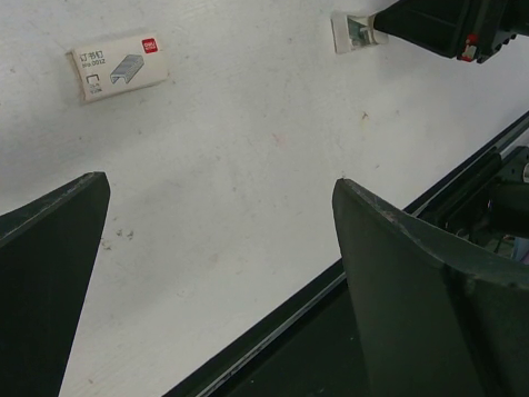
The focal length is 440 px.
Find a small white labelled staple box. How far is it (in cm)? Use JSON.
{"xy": [126, 65], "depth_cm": 25.3}
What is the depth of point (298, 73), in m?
0.346
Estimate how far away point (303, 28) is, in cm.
34.7
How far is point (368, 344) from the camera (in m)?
0.109
